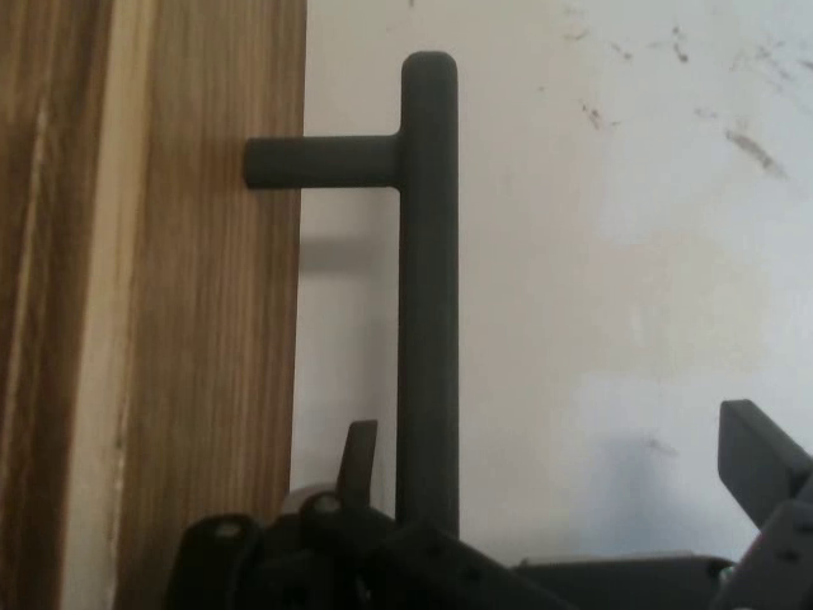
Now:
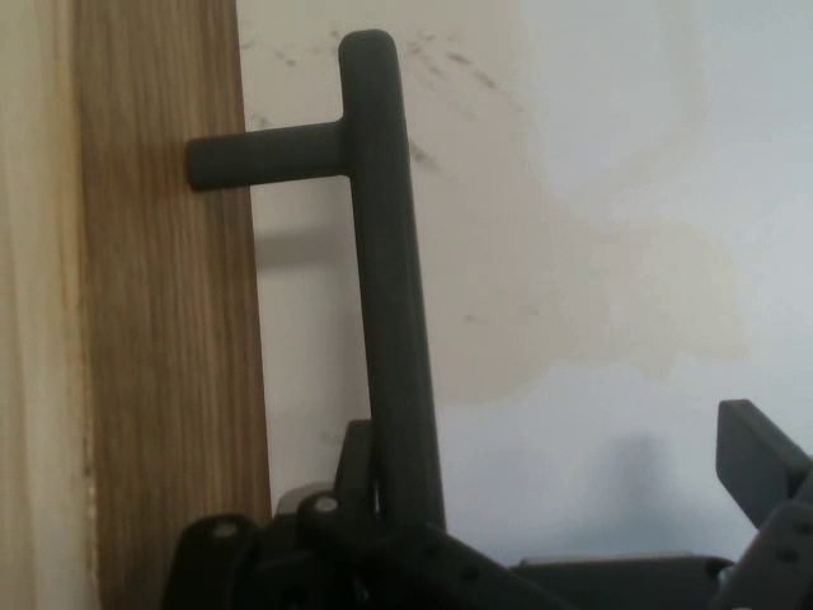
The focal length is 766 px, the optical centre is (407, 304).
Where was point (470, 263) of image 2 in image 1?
out of view
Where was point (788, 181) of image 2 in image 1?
out of view
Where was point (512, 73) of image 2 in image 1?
out of view
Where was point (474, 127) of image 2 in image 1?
out of view
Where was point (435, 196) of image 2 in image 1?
[786, 203]
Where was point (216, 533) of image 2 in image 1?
on the gripper
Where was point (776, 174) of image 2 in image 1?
out of view
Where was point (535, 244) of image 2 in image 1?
out of view
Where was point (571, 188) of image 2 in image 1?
out of view
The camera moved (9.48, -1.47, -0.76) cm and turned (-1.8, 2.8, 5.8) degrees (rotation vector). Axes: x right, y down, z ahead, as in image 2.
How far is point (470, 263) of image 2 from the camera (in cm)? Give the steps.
In image 1: out of view, so can't triangulate
Depth by eye ≈ 25.3 cm
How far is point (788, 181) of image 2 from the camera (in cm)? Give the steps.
In image 1: out of view, so can't triangulate
Depth by eye ≈ 24.7 cm
